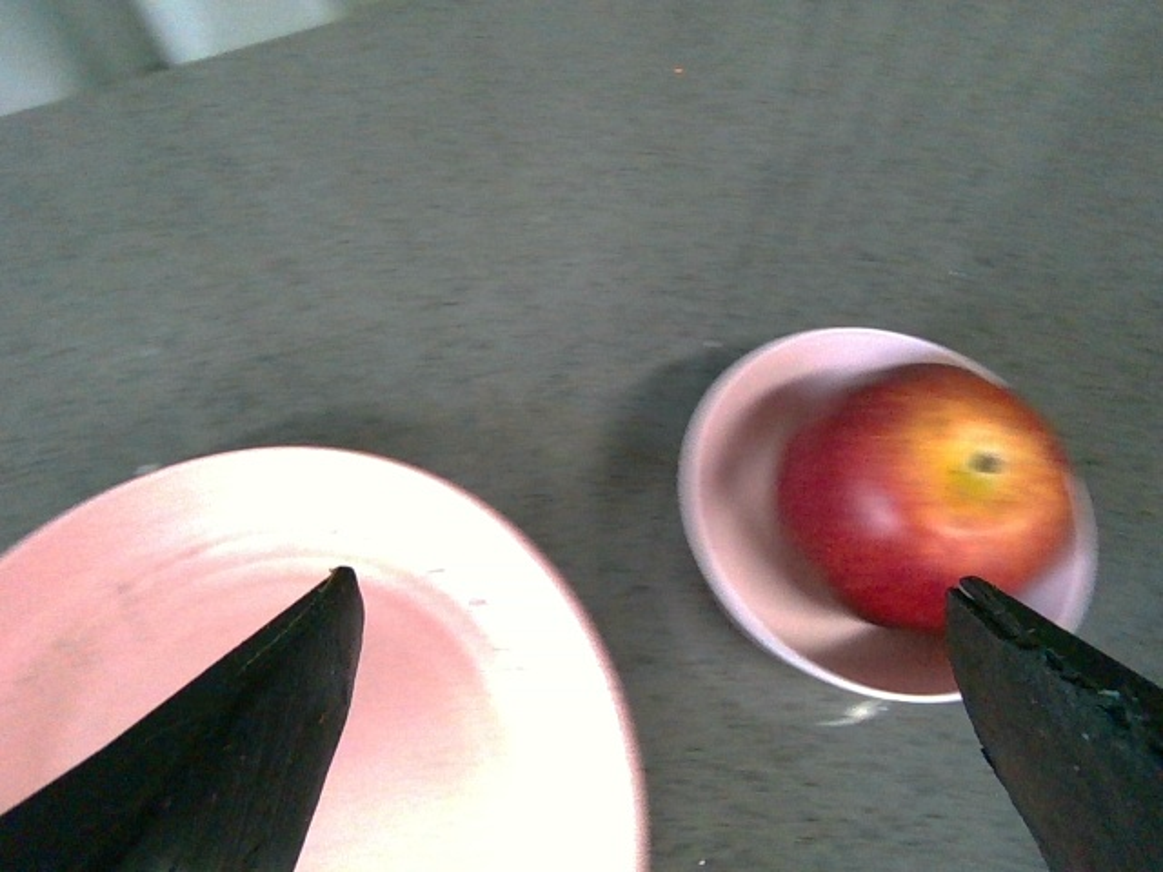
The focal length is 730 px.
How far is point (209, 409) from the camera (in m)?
0.286
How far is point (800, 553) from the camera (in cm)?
25.2
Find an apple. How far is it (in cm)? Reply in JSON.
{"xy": [931, 480], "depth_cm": 19.8}
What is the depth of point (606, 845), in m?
0.199
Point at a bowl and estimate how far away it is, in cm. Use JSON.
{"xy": [760, 400], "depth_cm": 25.2}
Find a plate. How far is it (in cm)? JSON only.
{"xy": [486, 754], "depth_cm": 22.5}
